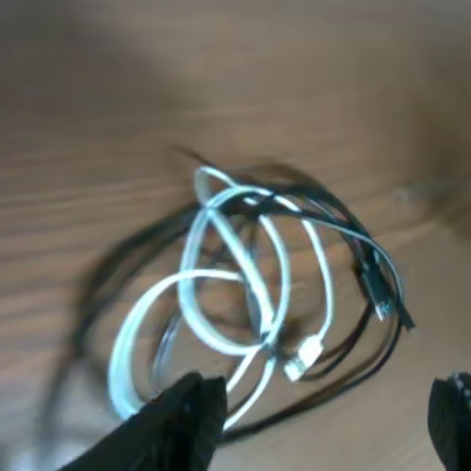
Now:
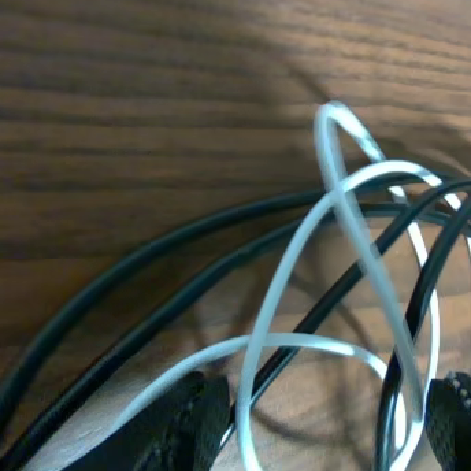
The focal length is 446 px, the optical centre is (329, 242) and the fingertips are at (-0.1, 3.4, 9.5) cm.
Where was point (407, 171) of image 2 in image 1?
[255, 189]
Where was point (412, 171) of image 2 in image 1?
[258, 189]
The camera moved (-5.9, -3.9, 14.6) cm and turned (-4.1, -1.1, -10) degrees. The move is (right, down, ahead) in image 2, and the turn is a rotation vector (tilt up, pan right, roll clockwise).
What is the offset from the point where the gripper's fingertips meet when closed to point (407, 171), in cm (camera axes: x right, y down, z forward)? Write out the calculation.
Match in image 1: (255, 189)
Lens distortion: small
Without the rotation = (255, 189) rotated by (4.1, 1.1, 10) degrees = (276, 145)
Disparity in x = 276 - 407 = -131 px
Pixels from centre = 276 - 329 = -53 px
Depth = (focal length * move right - pixels from centre * move ahead) / disparity = (446 * (-5.9) - (-53) * 14.6) / (-131) = (-2631.4 - (-773.8)) / (-131) = -1857.6 / (-131) = 14.2 cm
Right of the camera = (x - centre x) * depth / focal length = (407 - 329) * 14.2 / 446 = 2.5 cm
Down from the camera = (y - centre y) * depth / focal length = (171 - 242) * 14.2 / 446 = -2.3 cm
Offset = (right, down, depth) - fingertips = (2.5, -2.3, 14.2) - (-0.1, 3.4, 9.5) = (2.6, -5.7, 4.7) cm
Would the fingertips close on that exact spot? no
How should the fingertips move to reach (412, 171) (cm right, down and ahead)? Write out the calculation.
Match in image 1: (258, 189)
Lens distortion: small
Without the rotation = (258, 189) rotated by (4.1, 1.1, 10) degrees = (279, 146)
Disparity in x = 279 - 412 = -133 px
Pixels from centre = 279 - 329 = -50 px
Depth = (focal length * move right - pixels from centre * move ahead) / disparity = (446 * (-5.9) - (-50) * 14.6) / (-133) = (-2631.4 - (-730)) / (-133) = -1901.4 / (-133) = 14.3 cm
Right of the camera = (x - centre x) * depth / focal length = (412 - 329) * 14.3 / 446 = 2.7 cm
Down from the camera = (y - centre y) * depth / focal length = (171 - 242) * 14.3 / 446 = -2.3 cm
Offset = (right, down, depth) - fingertips = (2.7, -2.3, 14.3) - (-0.1, 3.4, 9.5) = (2.8, -5.7, 4.8) cm
Would the fingertips close on that exact spot? no
